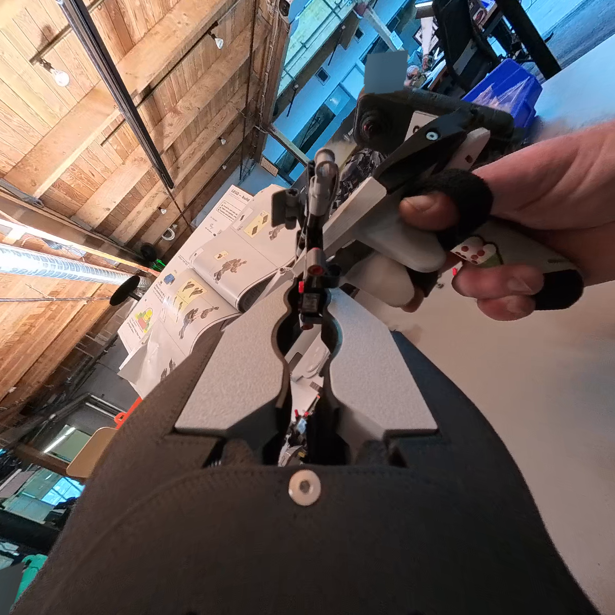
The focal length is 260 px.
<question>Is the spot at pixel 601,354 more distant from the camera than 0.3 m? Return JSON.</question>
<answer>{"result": false}</answer>
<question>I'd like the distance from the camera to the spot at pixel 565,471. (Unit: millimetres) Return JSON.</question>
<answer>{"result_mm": 157}</answer>
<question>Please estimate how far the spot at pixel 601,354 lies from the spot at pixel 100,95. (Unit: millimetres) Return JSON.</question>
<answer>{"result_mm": 4317}</answer>
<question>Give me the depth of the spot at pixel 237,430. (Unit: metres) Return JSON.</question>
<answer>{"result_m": 0.064}</answer>
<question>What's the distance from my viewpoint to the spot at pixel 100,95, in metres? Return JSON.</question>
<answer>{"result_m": 2.836}</answer>
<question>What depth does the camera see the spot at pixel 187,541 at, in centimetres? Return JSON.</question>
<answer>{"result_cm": 4.3}</answer>
